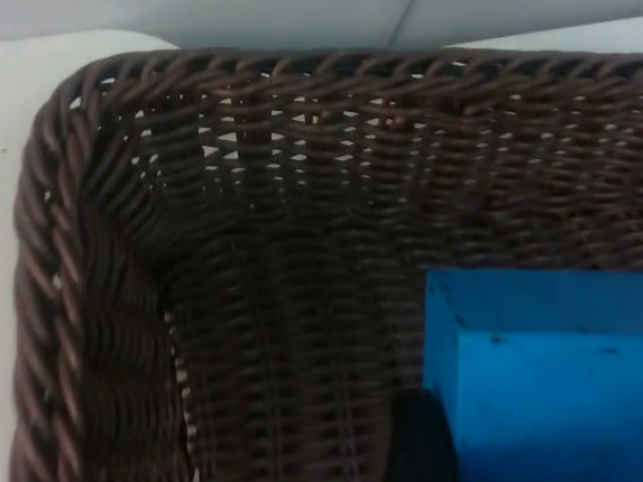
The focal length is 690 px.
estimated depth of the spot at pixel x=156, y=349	21 centimeters
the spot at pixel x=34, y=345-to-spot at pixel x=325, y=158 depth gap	6 centimeters
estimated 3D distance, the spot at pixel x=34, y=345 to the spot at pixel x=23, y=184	4 centimeters
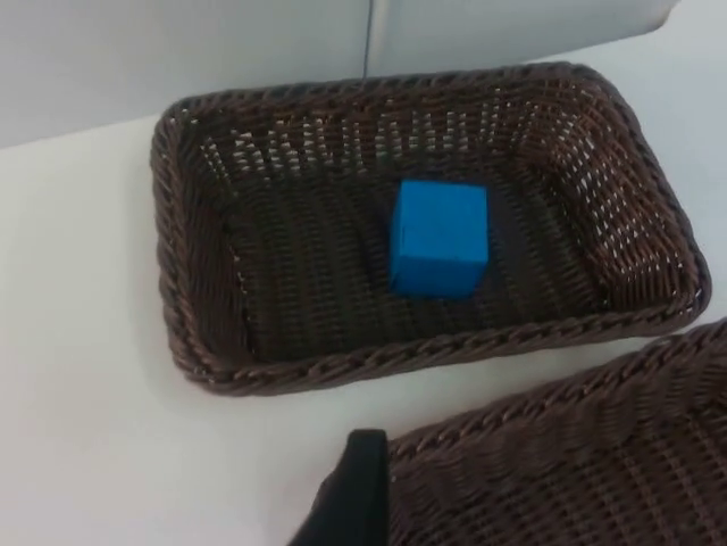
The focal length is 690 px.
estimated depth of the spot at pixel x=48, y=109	46 centimeters
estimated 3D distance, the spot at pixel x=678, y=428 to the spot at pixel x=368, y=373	19 centimeters
